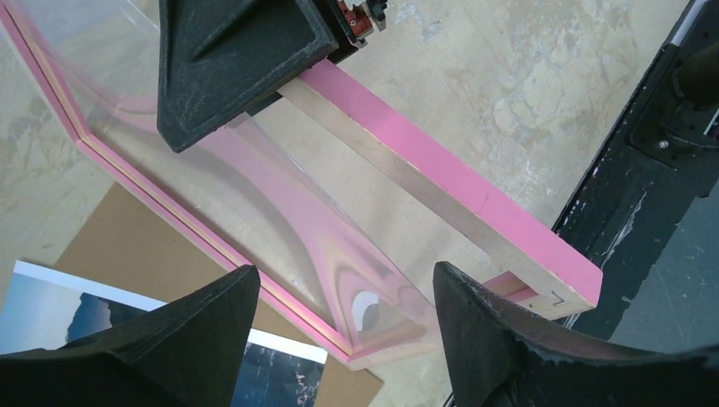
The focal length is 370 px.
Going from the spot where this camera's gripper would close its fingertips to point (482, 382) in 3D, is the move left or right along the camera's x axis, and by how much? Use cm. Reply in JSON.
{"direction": "right", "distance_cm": 3.7}

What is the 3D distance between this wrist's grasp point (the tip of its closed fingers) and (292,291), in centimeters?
30.5

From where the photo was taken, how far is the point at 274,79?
4.74 inches

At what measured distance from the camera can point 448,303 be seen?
12.4 cm

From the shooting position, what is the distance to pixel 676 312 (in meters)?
0.416

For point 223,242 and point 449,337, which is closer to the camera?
point 449,337

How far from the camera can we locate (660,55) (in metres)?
0.425

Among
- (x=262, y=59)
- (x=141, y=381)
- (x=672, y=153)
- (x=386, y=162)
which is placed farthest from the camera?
(x=672, y=153)

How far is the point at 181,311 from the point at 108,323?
44.7cm

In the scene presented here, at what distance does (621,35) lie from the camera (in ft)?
1.413

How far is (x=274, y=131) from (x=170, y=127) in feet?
1.028

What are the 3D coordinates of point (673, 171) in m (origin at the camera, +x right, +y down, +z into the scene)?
(0.357, -0.041, 0.417)

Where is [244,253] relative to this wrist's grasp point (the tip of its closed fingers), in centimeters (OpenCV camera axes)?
(-13.6, 3.1, 28.7)

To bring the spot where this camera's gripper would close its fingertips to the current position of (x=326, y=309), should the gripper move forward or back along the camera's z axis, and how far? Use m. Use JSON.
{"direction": "forward", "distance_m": 0.279}

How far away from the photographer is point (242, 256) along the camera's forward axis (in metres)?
0.433

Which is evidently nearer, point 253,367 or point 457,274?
point 457,274

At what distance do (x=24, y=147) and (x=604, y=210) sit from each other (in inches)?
27.79

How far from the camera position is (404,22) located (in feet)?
1.437

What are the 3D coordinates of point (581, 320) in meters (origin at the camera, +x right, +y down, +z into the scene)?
(0.250, 0.130, 0.417)

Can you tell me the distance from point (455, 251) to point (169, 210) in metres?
0.346

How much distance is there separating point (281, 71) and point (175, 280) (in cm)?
39.9

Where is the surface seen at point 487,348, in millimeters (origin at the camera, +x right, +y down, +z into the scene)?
(29, 34, 86)

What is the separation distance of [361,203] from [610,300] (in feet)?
1.014

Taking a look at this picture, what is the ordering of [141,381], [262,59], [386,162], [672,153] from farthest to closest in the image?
[672,153] → [386,162] → [262,59] → [141,381]

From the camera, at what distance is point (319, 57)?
115mm

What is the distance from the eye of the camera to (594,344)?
0.067 meters

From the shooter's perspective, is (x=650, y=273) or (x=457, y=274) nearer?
(x=457, y=274)
